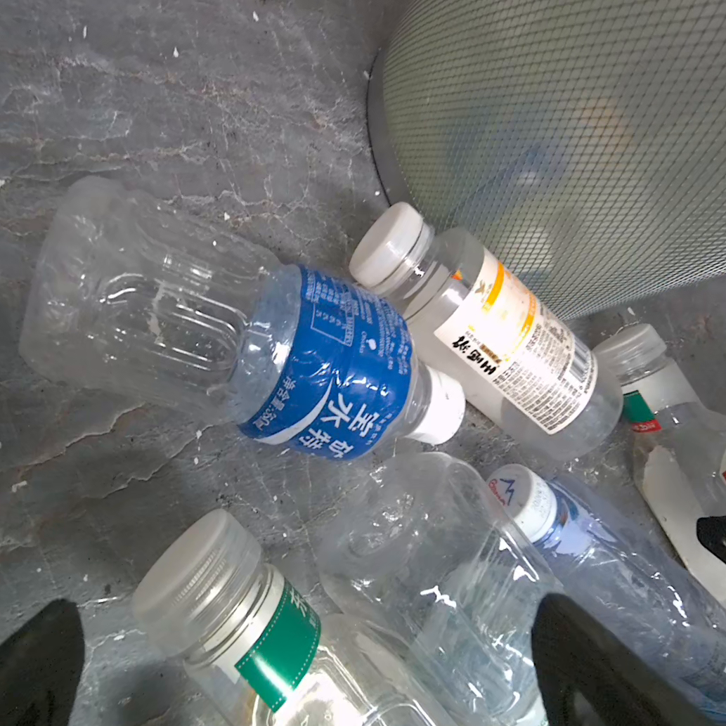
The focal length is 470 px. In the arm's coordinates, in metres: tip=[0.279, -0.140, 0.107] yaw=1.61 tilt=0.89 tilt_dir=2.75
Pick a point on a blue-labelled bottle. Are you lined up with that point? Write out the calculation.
Blue-labelled bottle: pixel (168, 313)
Going straight down, the gripper lands at: (224, 600)
Error right in the image ≈ -0.026 m
Error up in the image ≈ 0.073 m
Image right, in the arm's axes = (cos(yaw), sin(yaw)) = (cos(1.61), sin(1.61)) = (-0.039, 0.999)
Image up, in the arm's axes = (-sin(yaw), cos(yaw)) = (-0.999, -0.039)
Move = error right · image right + error up · image up = -0.026 · (-0.039, 0.999) + 0.073 · (-0.999, -0.039) = (-0.072, -0.029) m
New position = tip + move = (0.279, -0.140) + (-0.072, -0.029) = (0.207, -0.169) m
Distance to move = √((-0.072)² + (-0.029)²) = 0.078 m
Lined up (within 0.02 m)? 0.078 ≥ 0.02, so no
